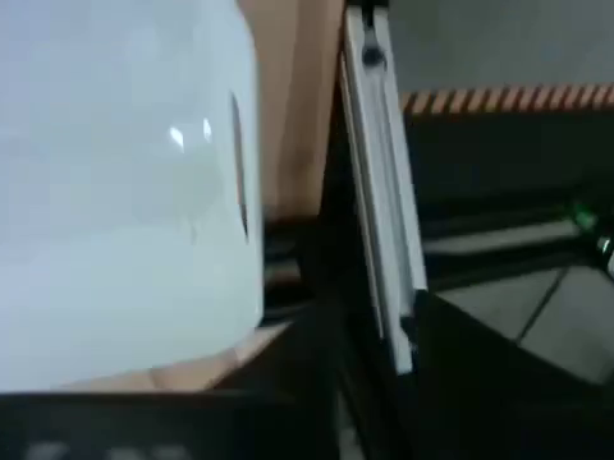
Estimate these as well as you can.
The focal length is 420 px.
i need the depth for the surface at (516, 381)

58 millimeters

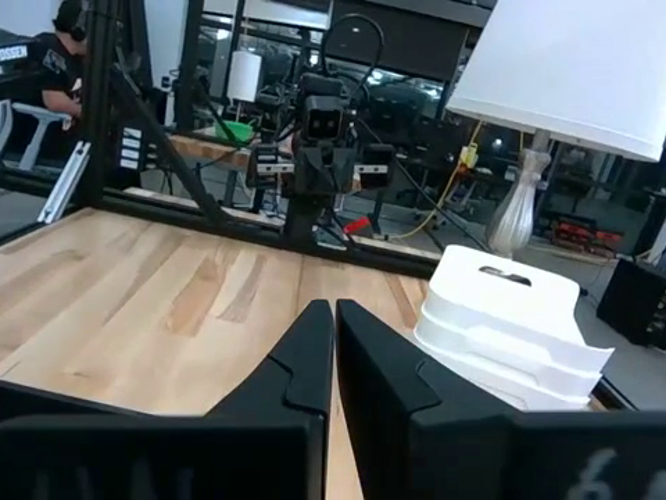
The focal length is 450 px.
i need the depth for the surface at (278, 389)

64 millimeters

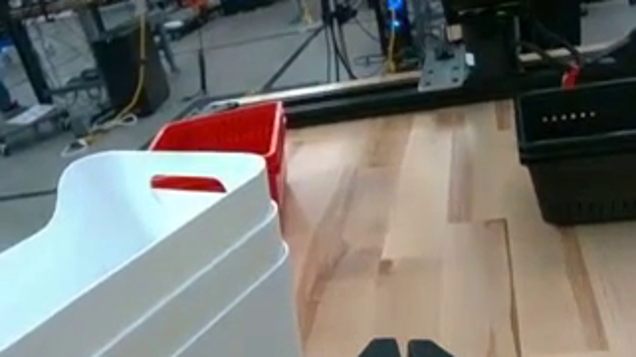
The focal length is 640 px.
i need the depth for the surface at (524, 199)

529 millimeters

